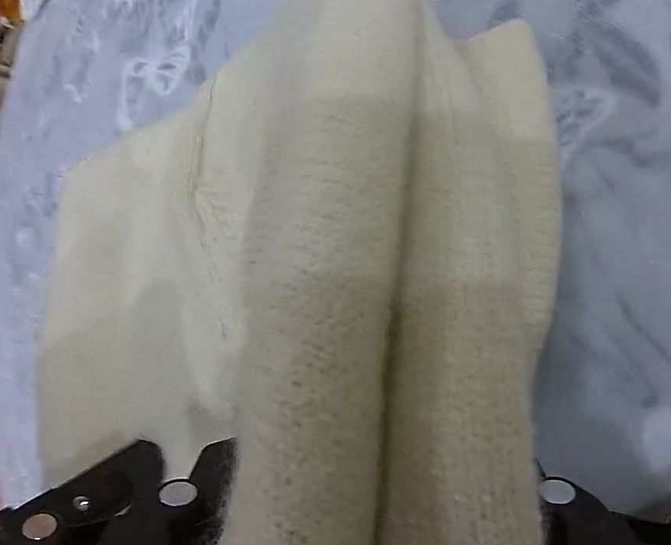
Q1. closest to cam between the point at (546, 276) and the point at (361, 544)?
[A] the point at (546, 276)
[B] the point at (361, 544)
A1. B

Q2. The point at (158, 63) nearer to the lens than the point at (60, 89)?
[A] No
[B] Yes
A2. B

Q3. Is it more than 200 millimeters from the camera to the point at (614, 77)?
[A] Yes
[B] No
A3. B

